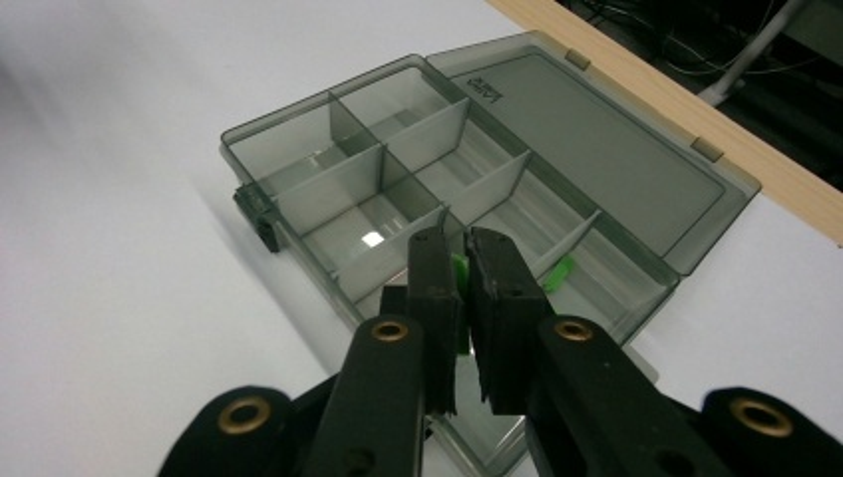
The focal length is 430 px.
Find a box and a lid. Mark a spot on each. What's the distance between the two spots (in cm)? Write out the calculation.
Box: at (482, 136), depth ≈ 26.4 cm
Lid: at (659, 183), depth ≈ 28.0 cm
Offset in the image plane ≈ 12.0 cm
Depth offset = 28.0 − 26.4 = 1.6 cm
Distance = √(offset in the image plane² + depth offset²) = √(12.0² + 1.6²) = 12.1 cm
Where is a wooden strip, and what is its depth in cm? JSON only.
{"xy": [804, 193], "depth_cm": 34.1}
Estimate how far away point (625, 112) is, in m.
0.316
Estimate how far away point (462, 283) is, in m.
0.100
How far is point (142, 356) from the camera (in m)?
0.192
